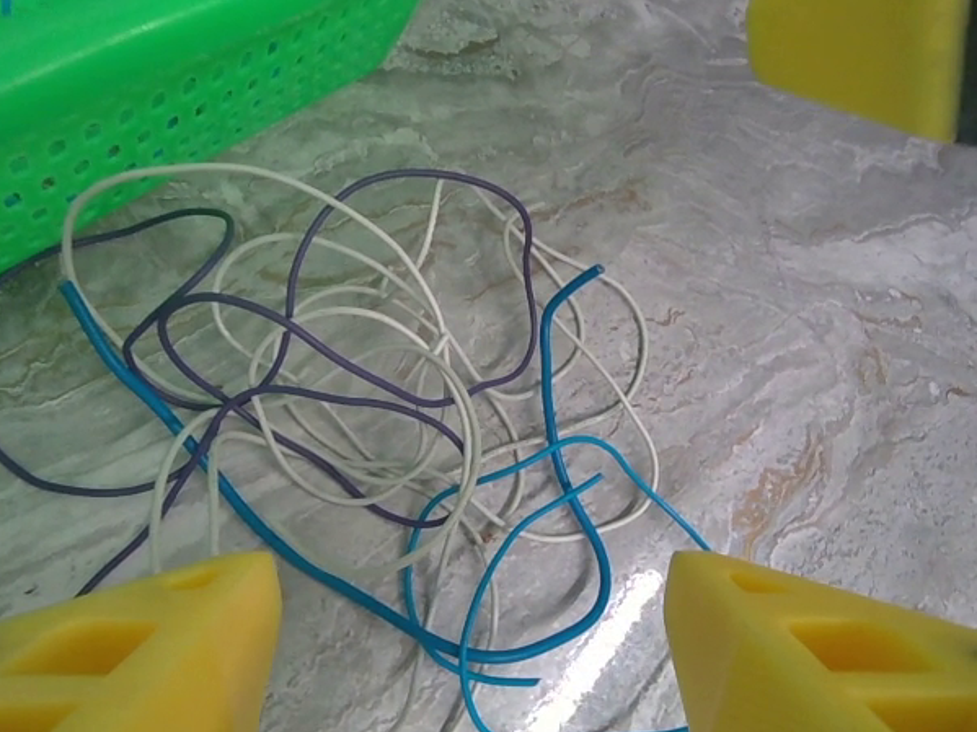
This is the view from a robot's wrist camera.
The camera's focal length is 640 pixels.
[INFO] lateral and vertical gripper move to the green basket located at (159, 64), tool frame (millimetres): 46 to the left; 69 up
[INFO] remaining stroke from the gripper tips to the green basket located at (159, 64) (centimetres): 3.2
